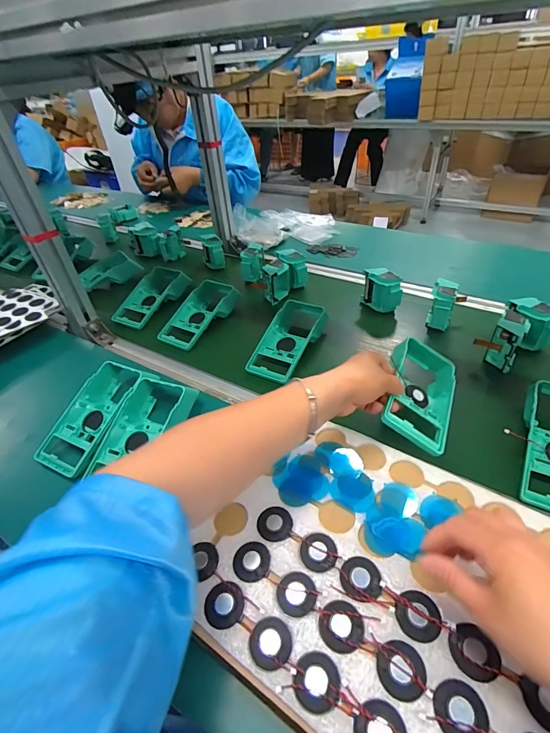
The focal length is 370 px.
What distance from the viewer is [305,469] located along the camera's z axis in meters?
0.401

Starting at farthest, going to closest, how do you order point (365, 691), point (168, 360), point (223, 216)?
point (223, 216), point (168, 360), point (365, 691)

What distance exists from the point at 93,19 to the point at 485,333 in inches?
66.91

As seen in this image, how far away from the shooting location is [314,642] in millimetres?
284

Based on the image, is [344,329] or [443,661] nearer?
[443,661]

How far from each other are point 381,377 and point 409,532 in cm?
15.3

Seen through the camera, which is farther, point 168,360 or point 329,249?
point 329,249

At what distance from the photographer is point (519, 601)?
217 mm

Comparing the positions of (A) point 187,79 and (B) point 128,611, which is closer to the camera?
(B) point 128,611

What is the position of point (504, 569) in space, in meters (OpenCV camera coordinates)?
(0.142, 0.126, 0.228)

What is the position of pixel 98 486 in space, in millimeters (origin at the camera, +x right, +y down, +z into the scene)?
(-120, 81, 249)

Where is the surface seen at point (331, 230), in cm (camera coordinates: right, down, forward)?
(17.0, -40.9, 110.7)

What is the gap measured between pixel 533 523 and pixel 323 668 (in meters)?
0.229

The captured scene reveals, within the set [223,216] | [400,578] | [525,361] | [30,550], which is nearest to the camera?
[30,550]

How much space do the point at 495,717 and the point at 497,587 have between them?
0.103 metres

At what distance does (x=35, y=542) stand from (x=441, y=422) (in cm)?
42.0

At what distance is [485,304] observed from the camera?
748 mm

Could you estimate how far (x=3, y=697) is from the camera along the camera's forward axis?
0.505ft

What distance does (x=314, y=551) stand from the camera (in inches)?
13.19

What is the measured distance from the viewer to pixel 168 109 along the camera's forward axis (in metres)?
1.231

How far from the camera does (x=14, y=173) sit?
56.8cm

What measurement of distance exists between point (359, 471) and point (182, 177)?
1.342 meters

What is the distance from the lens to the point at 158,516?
0.241 m
